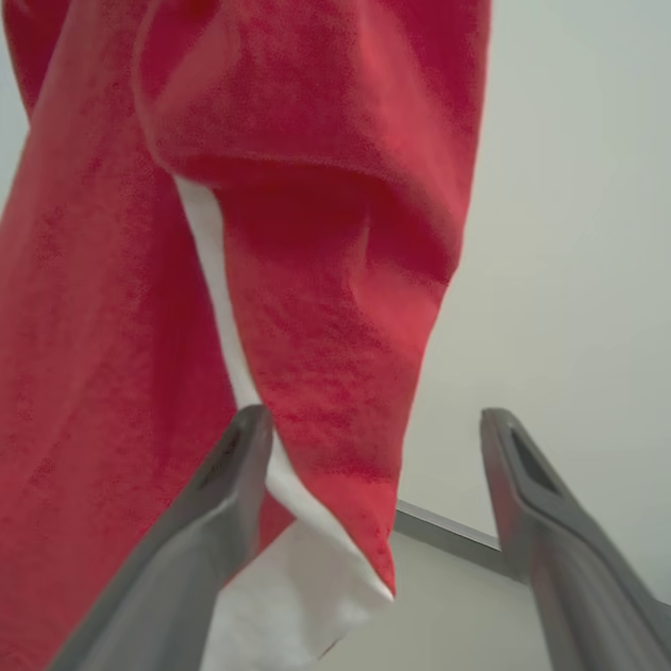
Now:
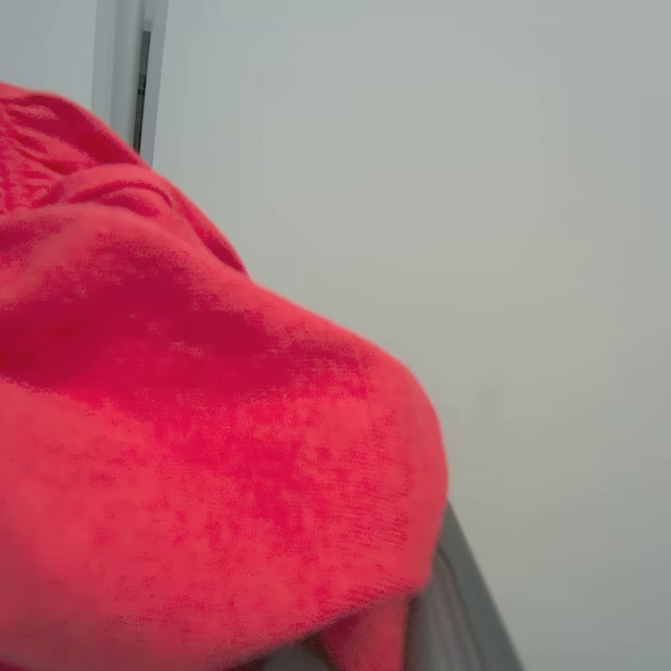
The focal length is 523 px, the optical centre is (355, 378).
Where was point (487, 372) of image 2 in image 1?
[469, 261]
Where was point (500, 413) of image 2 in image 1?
[485, 301]
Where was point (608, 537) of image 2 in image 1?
[597, 410]
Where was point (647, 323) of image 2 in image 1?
[624, 191]
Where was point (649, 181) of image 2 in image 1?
[619, 39]
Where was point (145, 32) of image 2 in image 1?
out of view
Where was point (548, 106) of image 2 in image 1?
out of view
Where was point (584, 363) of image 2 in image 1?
[564, 239]
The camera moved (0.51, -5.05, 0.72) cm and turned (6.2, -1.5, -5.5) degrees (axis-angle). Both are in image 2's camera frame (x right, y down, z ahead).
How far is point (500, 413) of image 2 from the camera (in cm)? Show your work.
Match in image 1: (485, 301)
Lens distortion: small
With the camera's turn undone = (485, 301) rotated by (-6.2, 1.5, 5.5) degrees = (503, 371)
Shift in y = 371 - 413 = -42 px
Pixels from centre = 371 - 378 = -7 px
Depth = (focal length * move down - pixels from centre * move ahead) / shift = (523 * (-5.05) - (-7) * 0.72) / (-42) = (-2641.15 - (-5.04)) / (-42) = -2636.11 / (-42) = 62.8 cm
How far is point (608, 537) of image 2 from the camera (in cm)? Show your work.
Match in image 1: (597, 410)
Lens distortion: small
With the camera's turn undone = (597, 410) rotated by (-6.2, 1.5, 5.5) degrees = (611, 493)
Shift in y = 493 - 537 = -44 px
Pixels from centre = 493 - 378 = 115 px
Depth = (focal length * move down - pixels from centre * move ahead) / shift = (523 * (-5.05) - 115 * 0.72) / (-44) = (-2641.15 - 82.8) / (-44) = -2723.95 / (-44) = 61.9 cm
